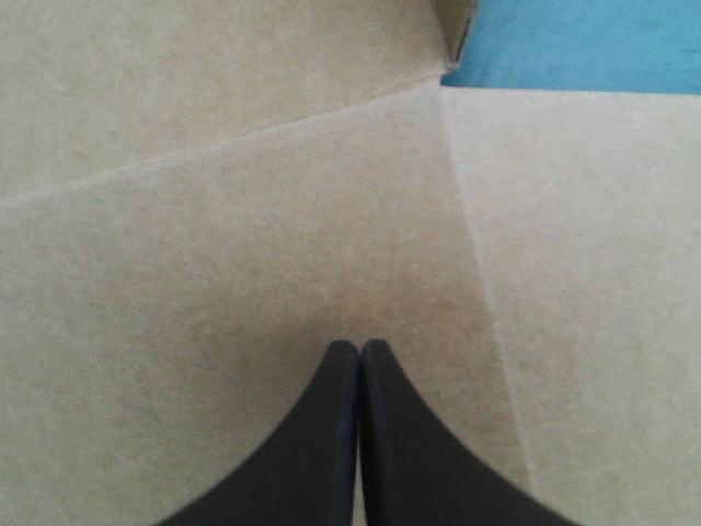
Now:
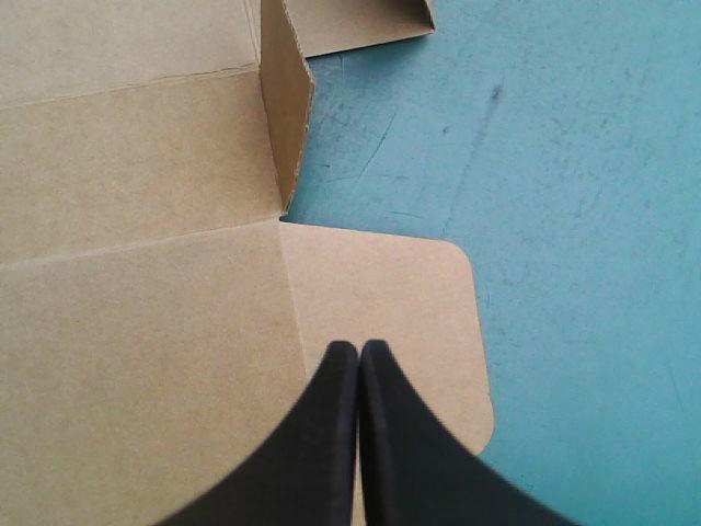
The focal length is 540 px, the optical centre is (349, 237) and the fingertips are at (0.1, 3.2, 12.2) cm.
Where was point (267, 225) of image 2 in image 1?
[416, 97]
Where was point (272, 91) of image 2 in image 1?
out of view
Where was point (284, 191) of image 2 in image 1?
[448, 16]
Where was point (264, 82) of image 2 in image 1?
out of view
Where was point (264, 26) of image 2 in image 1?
out of view
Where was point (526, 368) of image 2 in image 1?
out of view
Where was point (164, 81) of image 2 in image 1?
out of view
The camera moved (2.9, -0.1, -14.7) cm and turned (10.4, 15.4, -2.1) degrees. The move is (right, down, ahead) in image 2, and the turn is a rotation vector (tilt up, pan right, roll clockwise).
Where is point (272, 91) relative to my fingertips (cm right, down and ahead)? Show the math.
Match in image 1: out of view, so can't triangulate
Estimated depth ≈ 28.3 cm
Right of the camera = (x - centre x) · depth / focal length = (272 - 349) · 28.3 / 540 = -4.0 cm
Down from the camera = (y - centre y) · depth / focal length = (91 - 237) · 28.3 / 540 = -7.7 cm
Offset = (right, down, depth) - fingertips = (-4.0, -7.7, 28.3) - (0.1, 3.2, 12.2) = (-4.1, -10.9, 16.1) cm
Would the fingertips close on that exact spot? no
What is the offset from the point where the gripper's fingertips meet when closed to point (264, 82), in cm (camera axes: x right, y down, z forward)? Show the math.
Match in image 1: out of view, so can't triangulate
Estimated depth ≈ 29.9 cm
Right of the camera = (x - centre x) · depth / focal length = (264 - 349) · 29.9 / 540 = -4.7 cm
Down from the camera = (y - centre y) · depth / focal length = (82 - 237) · 29.9 / 540 = -8.6 cm
Offset = (right, down, depth) - fingertips = (-4.7, -8.6, 29.9) - (0.1, 3.2, 12.2) = (-4.8, -11.8, 17.7) cm
Would the fingertips close on that exact spot? no
